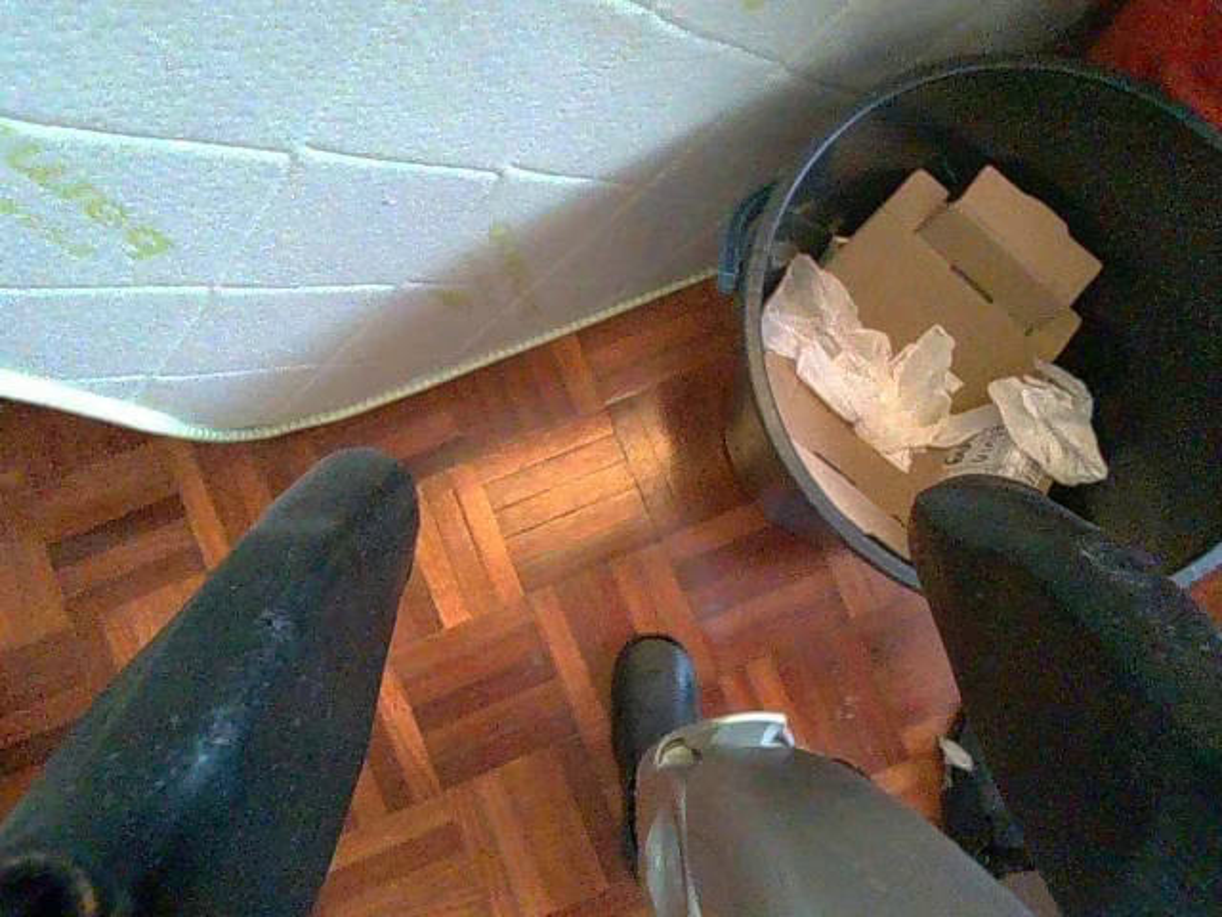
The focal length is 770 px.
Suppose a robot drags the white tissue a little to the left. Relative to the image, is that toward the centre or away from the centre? Toward the centre.
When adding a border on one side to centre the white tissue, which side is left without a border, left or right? Left.
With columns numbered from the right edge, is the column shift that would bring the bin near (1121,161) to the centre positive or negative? Positive.
